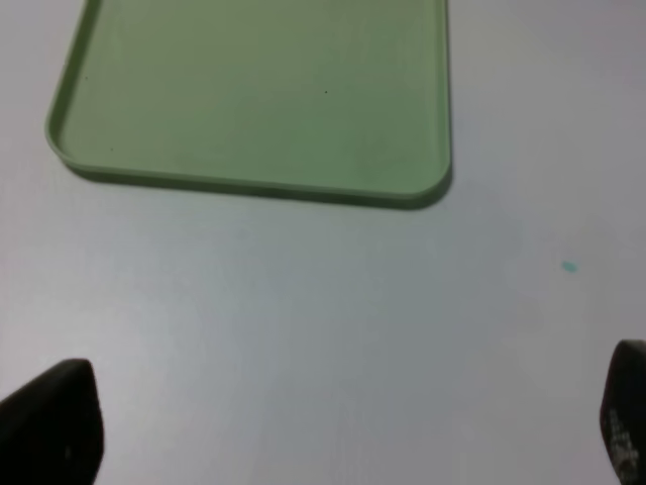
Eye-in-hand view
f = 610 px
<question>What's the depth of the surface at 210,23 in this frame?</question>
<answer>0.468 meters</answer>
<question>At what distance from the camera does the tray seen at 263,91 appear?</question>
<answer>0.443 meters</answer>
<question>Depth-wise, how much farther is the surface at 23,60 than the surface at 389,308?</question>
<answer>0.065 meters</answer>
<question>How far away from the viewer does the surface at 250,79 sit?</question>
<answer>0.447 meters</answer>
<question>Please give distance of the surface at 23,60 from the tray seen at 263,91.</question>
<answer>0.172 meters</answer>
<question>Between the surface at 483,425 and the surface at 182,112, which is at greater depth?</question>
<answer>the surface at 182,112</answer>
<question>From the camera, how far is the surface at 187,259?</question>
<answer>0.381 meters</answer>
